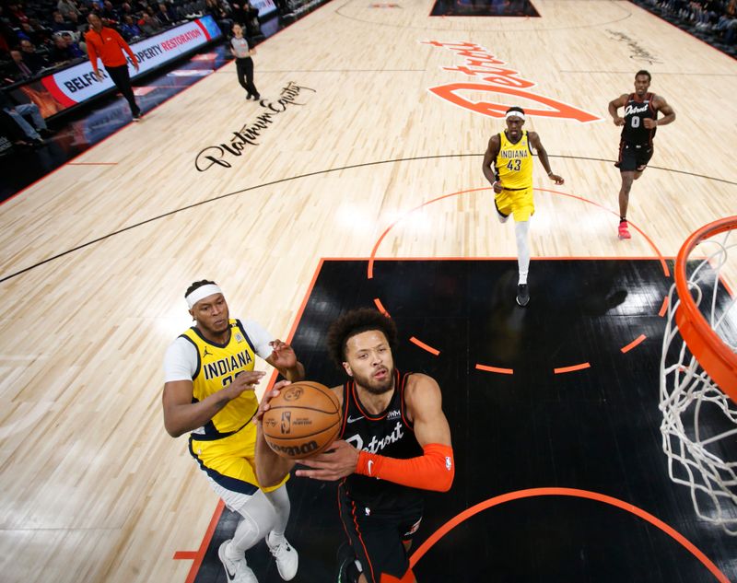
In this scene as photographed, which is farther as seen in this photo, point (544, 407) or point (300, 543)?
point (544, 407)

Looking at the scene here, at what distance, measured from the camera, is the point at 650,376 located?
13.5 ft

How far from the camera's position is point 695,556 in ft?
9.70

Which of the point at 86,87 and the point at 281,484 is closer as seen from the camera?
the point at 281,484

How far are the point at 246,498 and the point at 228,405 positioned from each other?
54 centimetres

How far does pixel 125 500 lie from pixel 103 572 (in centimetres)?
50

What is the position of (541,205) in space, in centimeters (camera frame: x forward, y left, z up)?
(664, -245, 122)

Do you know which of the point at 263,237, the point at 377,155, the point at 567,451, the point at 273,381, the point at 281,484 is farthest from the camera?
the point at 377,155

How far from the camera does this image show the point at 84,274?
592cm

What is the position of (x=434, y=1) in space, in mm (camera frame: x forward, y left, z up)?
(21734, -3062, 13490)

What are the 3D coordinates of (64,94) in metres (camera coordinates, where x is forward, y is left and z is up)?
(10.36, 6.75, 4.37)

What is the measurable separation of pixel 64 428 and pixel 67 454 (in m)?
0.31

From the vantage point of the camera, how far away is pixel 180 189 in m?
7.68

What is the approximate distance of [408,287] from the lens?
5.27 meters

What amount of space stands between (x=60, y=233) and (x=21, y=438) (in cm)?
375

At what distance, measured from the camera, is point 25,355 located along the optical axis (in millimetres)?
4801

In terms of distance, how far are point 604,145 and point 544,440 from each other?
260 inches

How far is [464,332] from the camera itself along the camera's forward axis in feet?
15.2

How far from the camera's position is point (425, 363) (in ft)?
14.2

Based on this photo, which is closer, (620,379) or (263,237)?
(620,379)

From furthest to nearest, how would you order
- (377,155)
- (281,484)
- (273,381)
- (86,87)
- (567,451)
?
(86,87), (377,155), (273,381), (567,451), (281,484)

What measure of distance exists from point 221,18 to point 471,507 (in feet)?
59.2

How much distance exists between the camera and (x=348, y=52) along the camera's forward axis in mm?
14391
